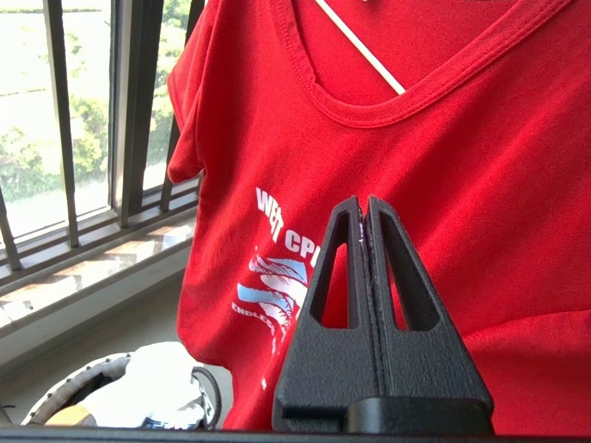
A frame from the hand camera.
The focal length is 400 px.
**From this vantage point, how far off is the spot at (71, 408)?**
roughly 89.2 centimeters

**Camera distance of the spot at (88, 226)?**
roughly 119.1 centimeters

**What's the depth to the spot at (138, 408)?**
roughly 89.2 centimeters

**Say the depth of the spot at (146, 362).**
roughly 95.6 centimeters

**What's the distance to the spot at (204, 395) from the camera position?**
roughly 92.0 centimeters

